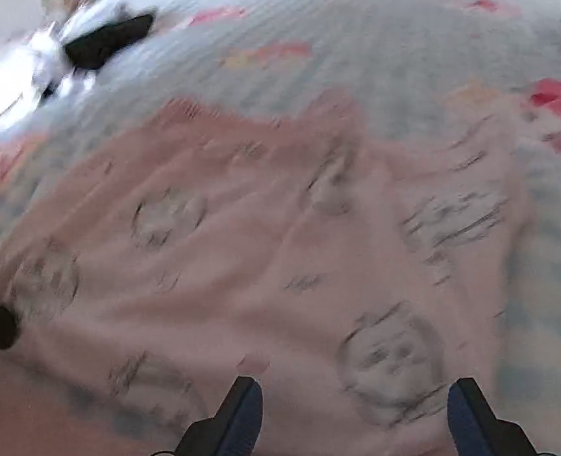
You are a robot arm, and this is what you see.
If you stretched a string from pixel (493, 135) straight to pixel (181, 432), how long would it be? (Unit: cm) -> 20.7 cm
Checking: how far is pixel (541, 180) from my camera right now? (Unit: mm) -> 201 mm
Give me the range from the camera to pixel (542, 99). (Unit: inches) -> 12.2 in
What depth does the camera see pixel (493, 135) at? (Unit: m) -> 0.192 m
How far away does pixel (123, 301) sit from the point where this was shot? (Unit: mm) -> 158 mm
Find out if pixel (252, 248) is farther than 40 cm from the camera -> nope
